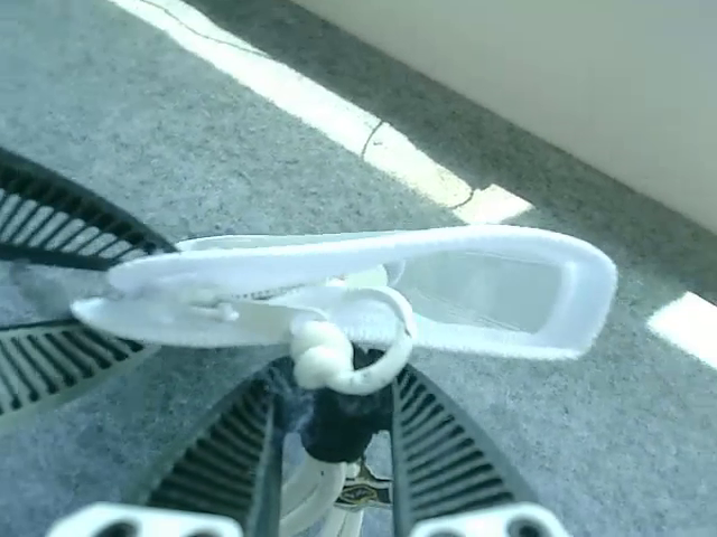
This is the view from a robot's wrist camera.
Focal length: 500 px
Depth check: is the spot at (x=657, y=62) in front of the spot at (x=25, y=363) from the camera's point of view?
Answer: no
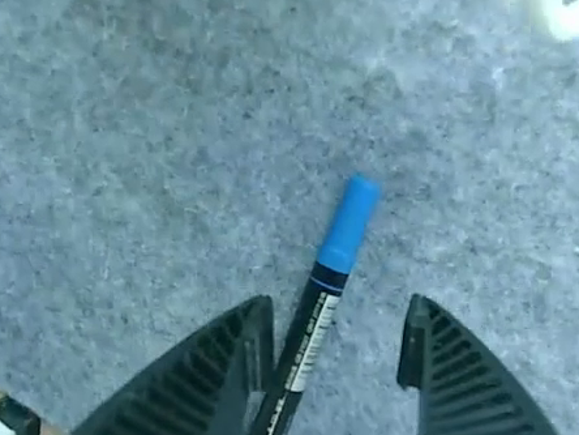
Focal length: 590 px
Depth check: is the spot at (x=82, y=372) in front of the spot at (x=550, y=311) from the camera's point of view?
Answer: no
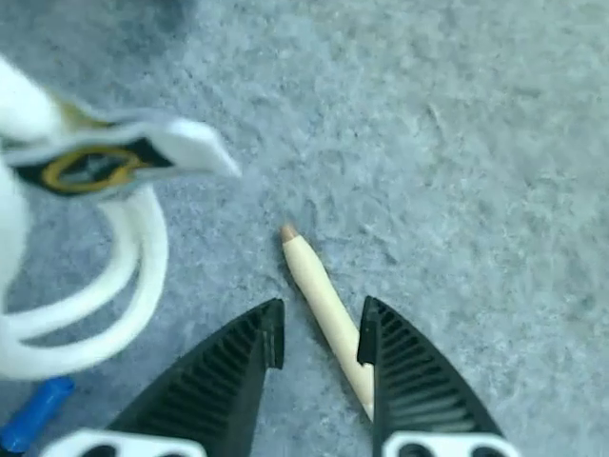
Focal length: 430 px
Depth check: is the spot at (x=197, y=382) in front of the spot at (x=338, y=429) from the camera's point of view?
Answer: yes
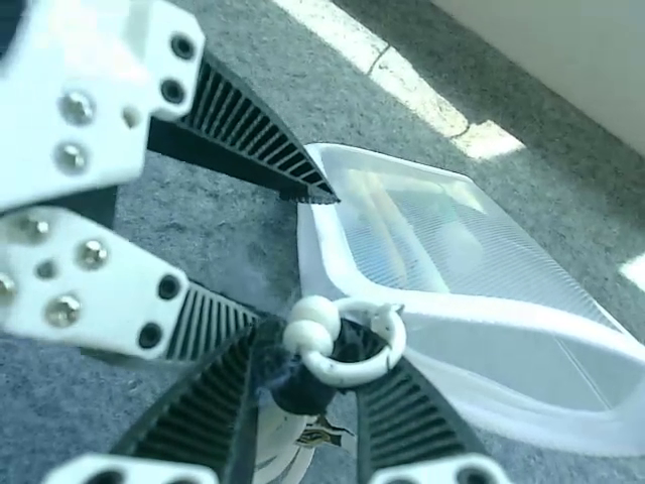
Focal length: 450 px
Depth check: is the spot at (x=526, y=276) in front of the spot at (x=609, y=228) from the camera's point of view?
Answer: yes
